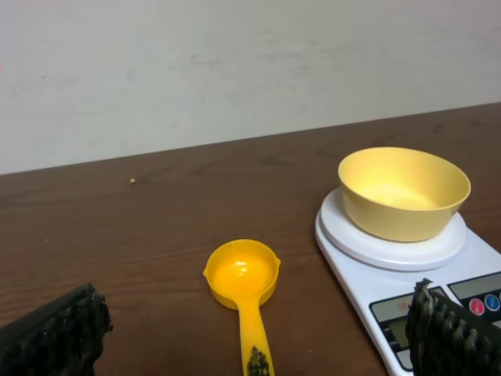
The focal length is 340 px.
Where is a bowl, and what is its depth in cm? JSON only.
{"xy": [405, 187], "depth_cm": 36.7}
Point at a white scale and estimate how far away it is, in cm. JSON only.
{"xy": [379, 266], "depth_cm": 29.7}
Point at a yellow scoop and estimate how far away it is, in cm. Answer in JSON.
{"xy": [240, 272], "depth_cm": 33.1}
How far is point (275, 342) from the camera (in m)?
0.269
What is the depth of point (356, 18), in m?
0.577
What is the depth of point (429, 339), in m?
0.088
